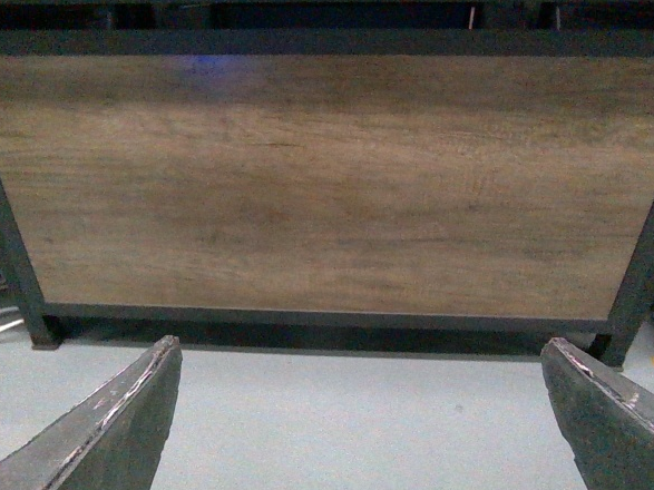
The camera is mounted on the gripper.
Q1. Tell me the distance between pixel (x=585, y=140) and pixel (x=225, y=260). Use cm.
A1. 53 centimeters.

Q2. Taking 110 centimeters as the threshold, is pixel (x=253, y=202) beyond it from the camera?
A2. Nope.

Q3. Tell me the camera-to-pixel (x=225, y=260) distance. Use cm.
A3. 70 centimeters.

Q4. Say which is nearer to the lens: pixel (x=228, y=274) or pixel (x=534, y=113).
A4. Pixel (x=534, y=113).

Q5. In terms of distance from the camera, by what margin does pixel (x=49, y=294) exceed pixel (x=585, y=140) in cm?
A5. 17 centimeters.

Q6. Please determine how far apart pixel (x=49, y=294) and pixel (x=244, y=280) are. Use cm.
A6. 35 centimeters.

